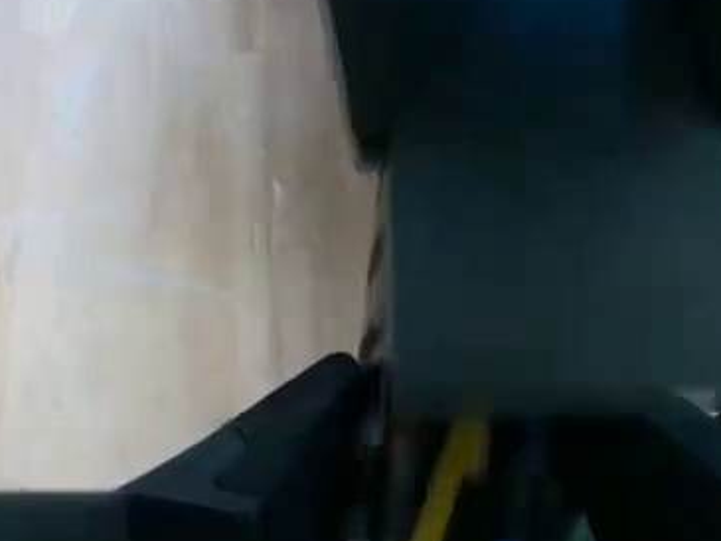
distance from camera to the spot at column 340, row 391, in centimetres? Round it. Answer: 9 centimetres
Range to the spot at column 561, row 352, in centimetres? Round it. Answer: 7 centimetres
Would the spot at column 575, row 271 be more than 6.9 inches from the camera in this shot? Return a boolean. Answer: false
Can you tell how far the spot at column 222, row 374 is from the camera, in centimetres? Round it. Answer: 13 centimetres
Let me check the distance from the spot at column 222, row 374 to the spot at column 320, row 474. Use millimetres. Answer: 56 millimetres
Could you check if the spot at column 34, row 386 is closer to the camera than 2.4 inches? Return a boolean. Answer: false
